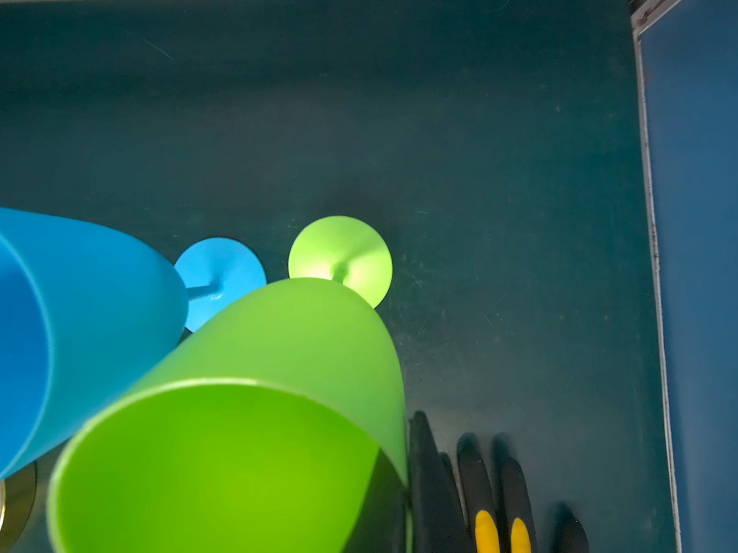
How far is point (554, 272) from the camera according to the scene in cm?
24.6

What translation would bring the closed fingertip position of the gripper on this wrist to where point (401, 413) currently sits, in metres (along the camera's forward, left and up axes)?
(-0.013, 0.000, 0.010)

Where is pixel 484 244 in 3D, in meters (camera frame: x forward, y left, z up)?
(0.248, -0.097, 0.026)

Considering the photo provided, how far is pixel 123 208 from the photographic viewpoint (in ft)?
0.86

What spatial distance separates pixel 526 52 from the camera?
0.768 feet

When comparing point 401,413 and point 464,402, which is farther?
point 464,402

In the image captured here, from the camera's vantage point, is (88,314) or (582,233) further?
(582,233)

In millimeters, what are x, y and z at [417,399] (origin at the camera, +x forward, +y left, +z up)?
(261, -42, -94)

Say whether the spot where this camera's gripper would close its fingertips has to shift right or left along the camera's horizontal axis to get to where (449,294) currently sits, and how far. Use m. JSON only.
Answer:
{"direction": "right", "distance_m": 0.059}

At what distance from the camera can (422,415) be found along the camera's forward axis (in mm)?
93

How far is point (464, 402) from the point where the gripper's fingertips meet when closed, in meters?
0.18

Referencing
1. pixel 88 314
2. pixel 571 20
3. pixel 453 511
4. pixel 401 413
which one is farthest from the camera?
pixel 571 20

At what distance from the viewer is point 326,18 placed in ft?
0.79

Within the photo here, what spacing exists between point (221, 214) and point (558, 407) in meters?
0.32

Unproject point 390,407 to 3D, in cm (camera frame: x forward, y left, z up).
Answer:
(7.9, -0.6, -3.0)

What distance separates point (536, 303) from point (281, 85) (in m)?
0.27

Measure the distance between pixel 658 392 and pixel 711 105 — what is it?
229 millimetres

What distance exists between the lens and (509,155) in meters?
0.24

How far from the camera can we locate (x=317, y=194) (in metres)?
0.25

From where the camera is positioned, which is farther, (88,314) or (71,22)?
(71,22)

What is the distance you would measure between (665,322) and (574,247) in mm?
142

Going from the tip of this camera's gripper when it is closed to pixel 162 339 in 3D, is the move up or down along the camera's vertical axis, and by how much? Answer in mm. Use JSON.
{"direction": "up", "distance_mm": 19}

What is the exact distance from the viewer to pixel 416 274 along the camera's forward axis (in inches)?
9.97

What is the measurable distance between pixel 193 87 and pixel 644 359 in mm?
427

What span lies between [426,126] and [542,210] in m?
0.12

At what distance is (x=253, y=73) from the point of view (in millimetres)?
248

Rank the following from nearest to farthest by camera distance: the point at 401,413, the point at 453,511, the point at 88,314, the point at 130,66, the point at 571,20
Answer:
the point at 453,511, the point at 401,413, the point at 88,314, the point at 571,20, the point at 130,66
